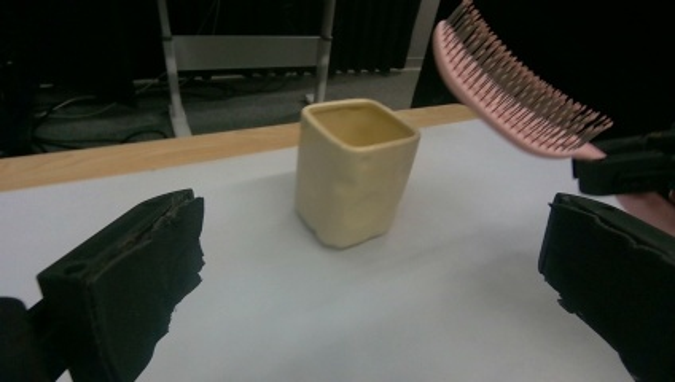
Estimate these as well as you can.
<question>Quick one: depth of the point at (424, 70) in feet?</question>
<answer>5.0 feet</answer>
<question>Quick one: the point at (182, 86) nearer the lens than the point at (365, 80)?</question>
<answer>yes</answer>
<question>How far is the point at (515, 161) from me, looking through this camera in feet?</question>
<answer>1.7 feet</answer>
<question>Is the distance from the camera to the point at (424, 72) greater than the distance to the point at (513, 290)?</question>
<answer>yes</answer>
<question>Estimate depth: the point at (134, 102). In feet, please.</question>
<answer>4.9 feet</answer>
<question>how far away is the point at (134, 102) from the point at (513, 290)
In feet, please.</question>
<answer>5.4 feet</answer>
